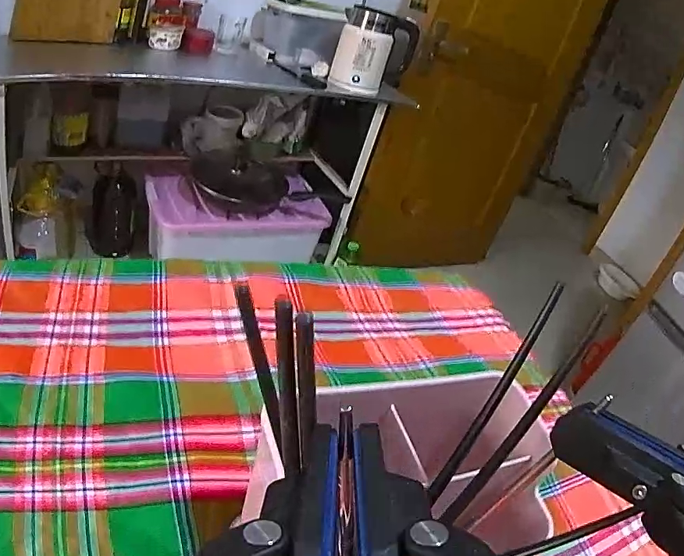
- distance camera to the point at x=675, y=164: 228.9 centimetres
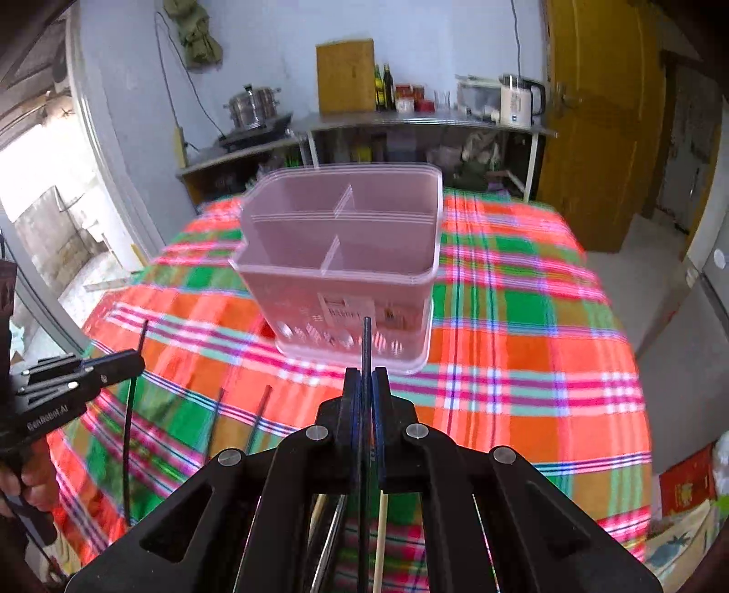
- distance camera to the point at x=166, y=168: 102.1 centimetres
